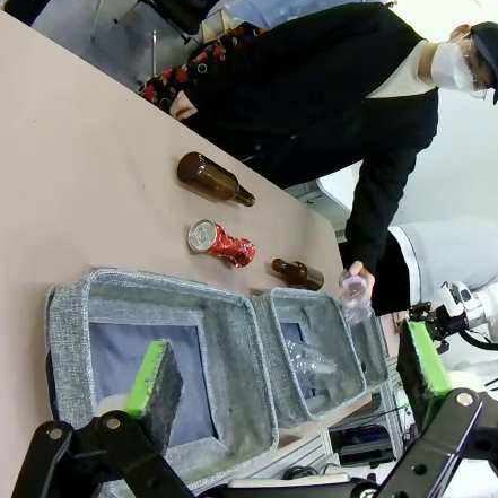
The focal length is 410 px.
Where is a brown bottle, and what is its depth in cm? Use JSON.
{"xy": [199, 171], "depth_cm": 64.3}
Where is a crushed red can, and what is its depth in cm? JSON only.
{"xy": [209, 238], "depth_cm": 60.8}
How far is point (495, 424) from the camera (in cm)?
8.5
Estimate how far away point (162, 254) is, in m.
0.560
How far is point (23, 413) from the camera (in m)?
0.302
